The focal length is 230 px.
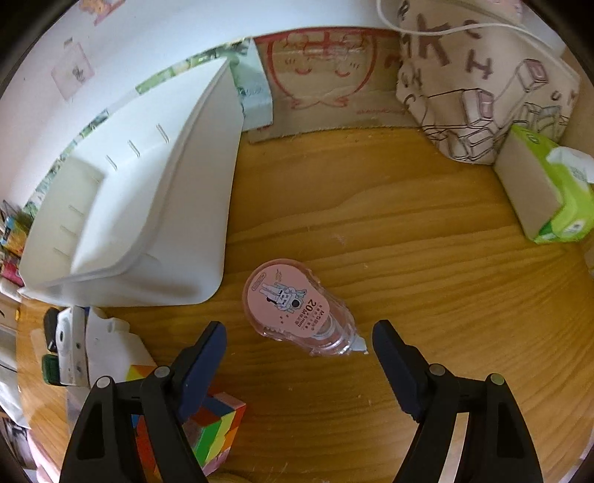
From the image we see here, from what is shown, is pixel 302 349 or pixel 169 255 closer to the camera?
pixel 169 255

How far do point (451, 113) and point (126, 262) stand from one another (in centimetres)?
24.5

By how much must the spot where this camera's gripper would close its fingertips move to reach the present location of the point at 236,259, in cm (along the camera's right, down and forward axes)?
(-4.8, -3.9, 3.3)

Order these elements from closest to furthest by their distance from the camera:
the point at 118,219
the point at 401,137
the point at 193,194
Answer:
the point at 193,194 < the point at 401,137 < the point at 118,219

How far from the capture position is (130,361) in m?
0.112

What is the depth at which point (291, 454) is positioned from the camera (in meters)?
0.105

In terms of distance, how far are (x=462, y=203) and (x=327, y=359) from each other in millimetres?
162

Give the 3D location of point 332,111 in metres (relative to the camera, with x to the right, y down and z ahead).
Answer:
(0.036, -0.170, 0.216)

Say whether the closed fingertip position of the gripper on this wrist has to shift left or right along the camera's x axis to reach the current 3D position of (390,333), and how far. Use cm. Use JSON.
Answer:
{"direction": "right", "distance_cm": 3.9}

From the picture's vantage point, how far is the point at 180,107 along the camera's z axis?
0.676 feet

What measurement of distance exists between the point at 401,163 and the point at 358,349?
0.158 m

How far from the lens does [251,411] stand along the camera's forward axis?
12.0 centimetres

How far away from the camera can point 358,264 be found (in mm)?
147

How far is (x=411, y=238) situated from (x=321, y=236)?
65mm

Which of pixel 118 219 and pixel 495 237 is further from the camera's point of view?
pixel 118 219

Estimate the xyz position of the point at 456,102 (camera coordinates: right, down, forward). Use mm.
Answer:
(128, -132, 122)

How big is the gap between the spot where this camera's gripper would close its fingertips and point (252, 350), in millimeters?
37

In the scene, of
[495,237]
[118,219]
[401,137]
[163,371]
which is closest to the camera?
[163,371]

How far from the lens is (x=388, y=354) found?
88 mm

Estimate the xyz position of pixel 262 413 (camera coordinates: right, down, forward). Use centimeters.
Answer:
(-2.4, 9.3, 11.9)

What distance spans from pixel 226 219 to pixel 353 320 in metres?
0.114

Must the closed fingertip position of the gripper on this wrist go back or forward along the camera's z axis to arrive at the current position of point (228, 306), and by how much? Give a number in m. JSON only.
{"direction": "forward", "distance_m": 0.020}

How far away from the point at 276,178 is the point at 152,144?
0.721 feet

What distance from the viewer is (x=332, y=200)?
0.170 metres

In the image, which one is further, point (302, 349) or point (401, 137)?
point (401, 137)

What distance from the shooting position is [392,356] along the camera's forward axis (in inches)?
3.30

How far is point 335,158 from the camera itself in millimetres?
187
